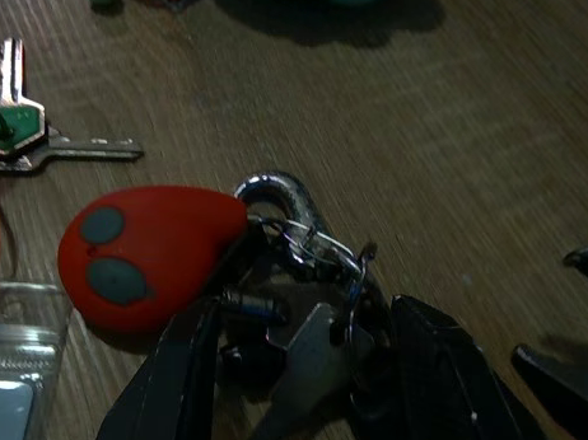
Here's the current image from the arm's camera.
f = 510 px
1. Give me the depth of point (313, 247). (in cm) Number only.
13.3
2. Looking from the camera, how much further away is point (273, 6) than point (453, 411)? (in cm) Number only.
11.5
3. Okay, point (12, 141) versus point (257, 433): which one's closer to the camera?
point (257, 433)
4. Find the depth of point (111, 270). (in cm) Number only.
11.5
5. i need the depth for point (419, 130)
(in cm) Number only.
17.4
